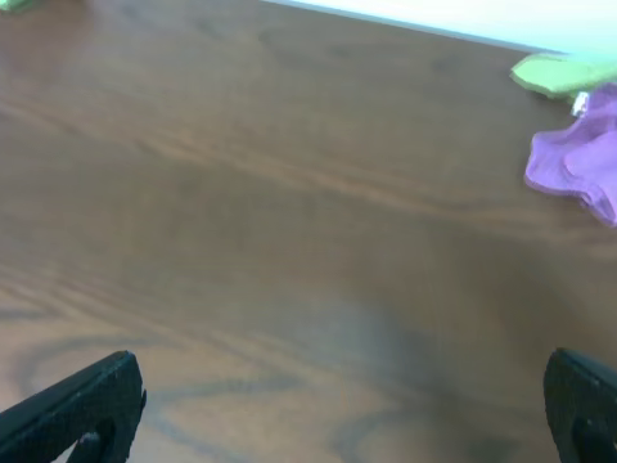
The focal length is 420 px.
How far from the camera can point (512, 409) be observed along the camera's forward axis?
292 millimetres

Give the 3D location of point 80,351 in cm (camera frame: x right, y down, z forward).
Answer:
(-16.8, 8.9, 31.8)

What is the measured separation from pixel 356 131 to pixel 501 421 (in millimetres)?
311

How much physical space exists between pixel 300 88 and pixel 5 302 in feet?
1.177

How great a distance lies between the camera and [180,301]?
34.1 cm

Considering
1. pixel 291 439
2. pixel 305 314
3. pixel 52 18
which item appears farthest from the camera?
pixel 52 18

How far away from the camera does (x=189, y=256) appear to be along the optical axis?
0.366 metres

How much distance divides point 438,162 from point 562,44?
317 millimetres

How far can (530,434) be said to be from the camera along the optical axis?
0.928 ft

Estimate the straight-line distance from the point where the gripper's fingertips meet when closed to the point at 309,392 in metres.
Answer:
0.222

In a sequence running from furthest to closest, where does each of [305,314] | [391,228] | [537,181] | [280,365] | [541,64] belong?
1. [541,64]
2. [537,181]
3. [391,228]
4. [305,314]
5. [280,365]

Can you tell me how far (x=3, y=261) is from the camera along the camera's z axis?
36.2cm

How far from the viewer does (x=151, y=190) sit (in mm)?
407

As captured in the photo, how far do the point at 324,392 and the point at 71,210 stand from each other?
0.280 metres

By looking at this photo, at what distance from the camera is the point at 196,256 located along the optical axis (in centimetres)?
36.6

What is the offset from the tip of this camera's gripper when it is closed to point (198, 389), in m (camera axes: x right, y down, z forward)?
(-0.084, 0.078, 0.208)

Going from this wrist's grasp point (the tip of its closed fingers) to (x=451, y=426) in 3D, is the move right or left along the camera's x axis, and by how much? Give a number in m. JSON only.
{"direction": "right", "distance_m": 0.095}

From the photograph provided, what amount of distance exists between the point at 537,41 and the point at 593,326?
17.03 inches

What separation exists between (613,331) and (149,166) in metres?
0.446

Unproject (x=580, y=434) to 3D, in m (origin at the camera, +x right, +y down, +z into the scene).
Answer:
(0.054, 0.041, 0.079)

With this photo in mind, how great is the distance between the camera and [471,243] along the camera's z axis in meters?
0.375

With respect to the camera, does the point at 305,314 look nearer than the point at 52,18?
Yes

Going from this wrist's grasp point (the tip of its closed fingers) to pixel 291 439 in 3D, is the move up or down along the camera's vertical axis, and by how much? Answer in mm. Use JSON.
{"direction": "down", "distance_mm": 106}

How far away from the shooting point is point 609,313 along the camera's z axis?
33.5 cm

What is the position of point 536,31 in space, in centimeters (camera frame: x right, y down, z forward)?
(32.0, -28.1, 55.9)

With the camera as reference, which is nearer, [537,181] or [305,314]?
[305,314]

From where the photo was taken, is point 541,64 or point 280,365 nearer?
point 280,365
